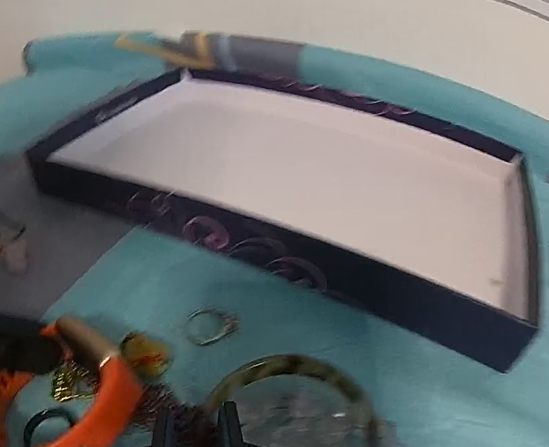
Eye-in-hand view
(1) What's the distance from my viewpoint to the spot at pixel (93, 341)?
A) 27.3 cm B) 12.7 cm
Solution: B) 12.7 cm
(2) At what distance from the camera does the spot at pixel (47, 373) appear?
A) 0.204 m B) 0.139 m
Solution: B) 0.139 m
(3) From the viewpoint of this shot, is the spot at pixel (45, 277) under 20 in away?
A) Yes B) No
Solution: A) Yes
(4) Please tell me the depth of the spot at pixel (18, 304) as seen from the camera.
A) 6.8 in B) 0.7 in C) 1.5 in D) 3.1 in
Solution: A) 6.8 in
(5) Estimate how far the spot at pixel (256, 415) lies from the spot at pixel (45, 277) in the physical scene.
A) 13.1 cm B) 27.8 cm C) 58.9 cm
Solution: A) 13.1 cm
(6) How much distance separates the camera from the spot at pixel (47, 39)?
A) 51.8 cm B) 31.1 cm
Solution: A) 51.8 cm
